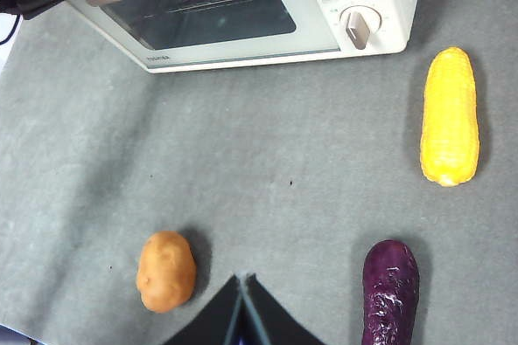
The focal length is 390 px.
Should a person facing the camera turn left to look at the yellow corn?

yes

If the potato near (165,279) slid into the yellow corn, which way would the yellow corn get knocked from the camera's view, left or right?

right

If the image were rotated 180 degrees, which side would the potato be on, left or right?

right

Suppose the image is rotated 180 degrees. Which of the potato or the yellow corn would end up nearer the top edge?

the potato

